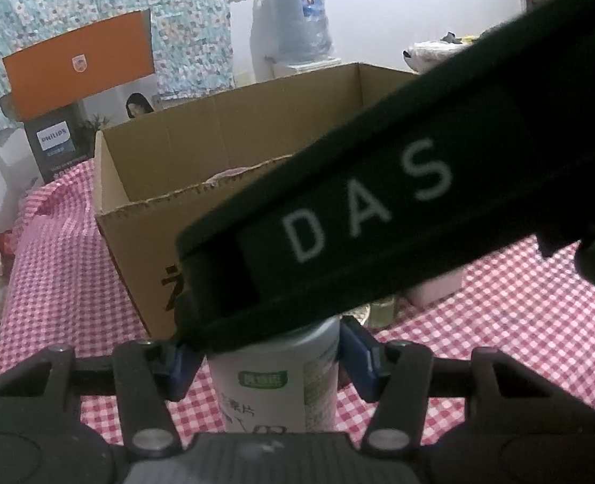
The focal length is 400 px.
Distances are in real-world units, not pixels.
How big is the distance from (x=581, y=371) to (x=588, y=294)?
0.244 feet

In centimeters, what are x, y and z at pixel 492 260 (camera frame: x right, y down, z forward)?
(15.3, 1.5, 28.6)

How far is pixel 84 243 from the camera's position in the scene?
0.38m

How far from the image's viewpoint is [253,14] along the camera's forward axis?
1.70 metres

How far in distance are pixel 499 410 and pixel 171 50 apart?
74.82 inches

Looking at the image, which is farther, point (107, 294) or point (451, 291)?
point (107, 294)

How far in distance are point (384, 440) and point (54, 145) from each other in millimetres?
1225

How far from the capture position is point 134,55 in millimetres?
1013

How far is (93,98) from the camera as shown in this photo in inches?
39.79

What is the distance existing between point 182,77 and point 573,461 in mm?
1925

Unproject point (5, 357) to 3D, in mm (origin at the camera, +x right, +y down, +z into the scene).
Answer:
(-232, 96, 248)

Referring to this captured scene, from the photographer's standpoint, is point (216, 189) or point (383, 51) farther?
point (383, 51)

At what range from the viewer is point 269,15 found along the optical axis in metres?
1.69

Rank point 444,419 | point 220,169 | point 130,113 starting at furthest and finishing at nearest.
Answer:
point 130,113, point 220,169, point 444,419

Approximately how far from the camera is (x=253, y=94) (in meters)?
0.40

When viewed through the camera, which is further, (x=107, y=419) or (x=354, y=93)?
(x=354, y=93)

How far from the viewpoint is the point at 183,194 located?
0.20 meters

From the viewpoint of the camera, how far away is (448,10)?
6.778ft

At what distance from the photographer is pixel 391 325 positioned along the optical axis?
253 mm

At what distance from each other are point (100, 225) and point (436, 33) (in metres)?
2.49

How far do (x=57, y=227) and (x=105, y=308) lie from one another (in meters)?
0.20

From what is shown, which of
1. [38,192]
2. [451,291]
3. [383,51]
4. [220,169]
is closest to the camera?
[451,291]

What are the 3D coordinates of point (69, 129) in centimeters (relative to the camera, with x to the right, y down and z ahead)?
(-66.8, -33.0, 100.4)
